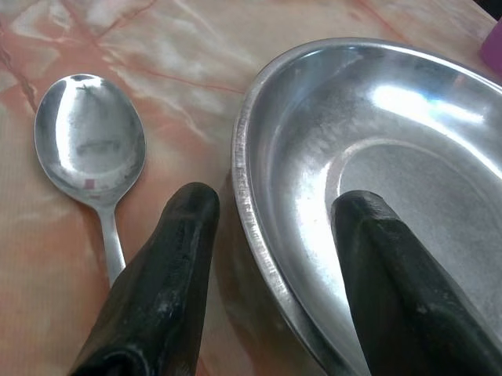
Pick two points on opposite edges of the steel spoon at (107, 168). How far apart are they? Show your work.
Physical size ≈ 3.3 cm
Endpoints: (66, 193), (145, 147)
Size in the image = √((145 − 66)² + (193 − 147)²) = 91 px
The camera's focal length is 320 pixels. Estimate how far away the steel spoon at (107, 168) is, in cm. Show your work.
Distance = focal length × physical size / size in the image = 320 × 3.3 / 91 = 11.6 cm
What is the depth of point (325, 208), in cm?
13.7
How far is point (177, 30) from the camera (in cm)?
19.1
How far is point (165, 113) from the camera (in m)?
0.153
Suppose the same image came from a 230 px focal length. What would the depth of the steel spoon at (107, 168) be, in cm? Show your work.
Distance = focal length × physical size / size in the image = 230 × 3.3 / 91 = 8.3 cm
